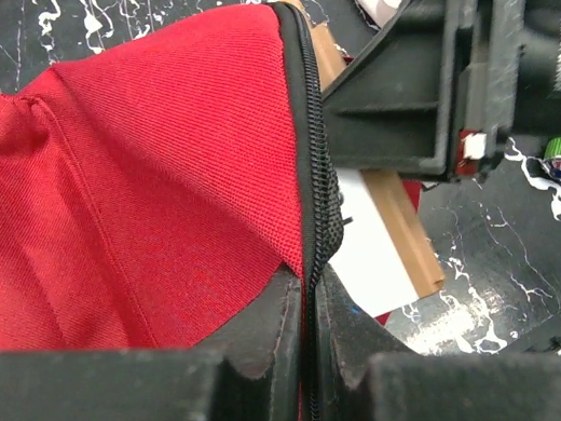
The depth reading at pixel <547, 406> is 1.2 inches.
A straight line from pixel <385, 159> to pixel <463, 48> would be 2.0 inches long.
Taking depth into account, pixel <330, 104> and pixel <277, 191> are 3.4 inches apart.
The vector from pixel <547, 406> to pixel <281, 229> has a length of 3.8 inches.
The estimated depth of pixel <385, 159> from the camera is 7.4 inches.
